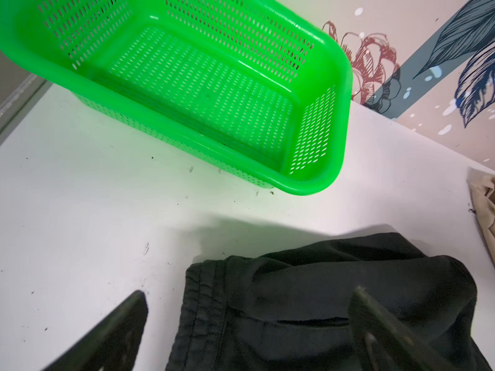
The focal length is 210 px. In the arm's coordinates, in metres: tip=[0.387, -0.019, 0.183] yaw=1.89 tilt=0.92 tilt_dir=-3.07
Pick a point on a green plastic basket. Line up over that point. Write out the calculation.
Green plastic basket: at (226, 78)
Going straight down, the gripper lands at: (206, 291)
Offset right in the picture ≈ 0.019 m
Offset up in the picture ≈ 0.306 m
Picture right, in the arm's axes = (cos(yaw), sin(yaw)) = (cos(1.89), sin(1.89)) = (-0.314, 0.949)
Picture up, in the arm's axes = (-sin(yaw), cos(yaw)) = (-0.949, -0.314)
Move = offset right × picture right + offset up × picture up = 0.019 × (-0.314, 0.949) + 0.306 × (-0.949, -0.314) = (-0.296, -0.078) m
New position = tip + move = (0.387, -0.019) + (-0.296, -0.078) = (0.091, -0.097) m
Length of the move = √((-0.296)² + (-0.078)²) = 0.306 m
Lined up to begin with (within 0.02 m)? 0.306 ≥ 0.02, so no
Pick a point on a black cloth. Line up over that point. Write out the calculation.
Black cloth: at (263, 314)
Going straight down, the gripper lands at: (206, 291)
Offset right in the picture ≈ 0.051 m
Offset up in the picture ≈ -0.019 m
Picture right, in the arm's axes = (cos(yaw), sin(yaw)) = (cos(1.89), sin(1.89)) = (-0.314, 0.949)
Picture up, in the arm's axes = (-sin(yaw), cos(yaw)) = (-0.949, -0.314)
Move = offset right × picture right + offset up × picture up = 0.051 × (-0.314, 0.949) + (-0.019) × (-0.949, -0.314) = (0.002, 0.054) m
New position = tip + move = (0.387, -0.019) + (0.002, 0.054) = (0.389, 0.035) m
Length of the move = √(0.002² + 0.054²) = 0.054 m
Lined up to begin with (within 0.02 m)? 0.054 ≥ 0.02, so no
